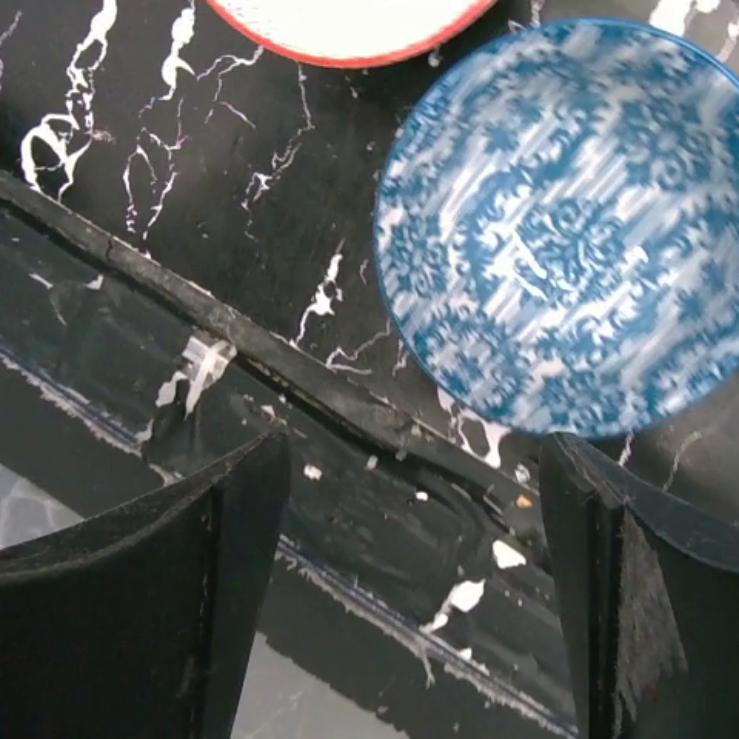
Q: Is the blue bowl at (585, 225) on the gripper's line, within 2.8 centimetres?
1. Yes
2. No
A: 2
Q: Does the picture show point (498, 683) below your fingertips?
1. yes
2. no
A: 1
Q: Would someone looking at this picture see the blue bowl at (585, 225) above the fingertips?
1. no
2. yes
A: 2
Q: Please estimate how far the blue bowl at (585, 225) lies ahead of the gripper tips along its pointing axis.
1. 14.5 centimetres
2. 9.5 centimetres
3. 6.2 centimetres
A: 2
